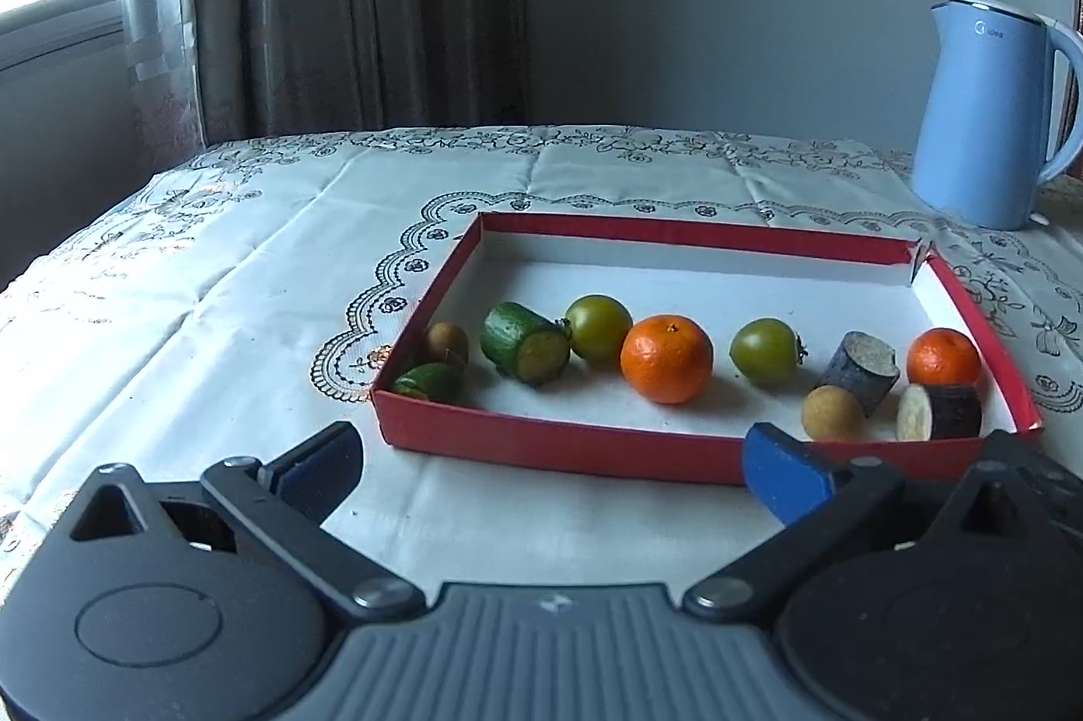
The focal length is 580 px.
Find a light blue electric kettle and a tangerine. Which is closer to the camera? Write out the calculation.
Light blue electric kettle: pixel (979, 163), depth ≈ 45.8 cm
Tangerine: pixel (668, 352), depth ≈ 25.8 cm
Depths: 25.8 < 45.8
Closer: tangerine
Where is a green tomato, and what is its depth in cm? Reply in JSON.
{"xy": [766, 349], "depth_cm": 27.1}
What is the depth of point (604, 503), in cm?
22.4
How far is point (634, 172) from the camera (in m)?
0.56
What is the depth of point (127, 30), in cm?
65.6
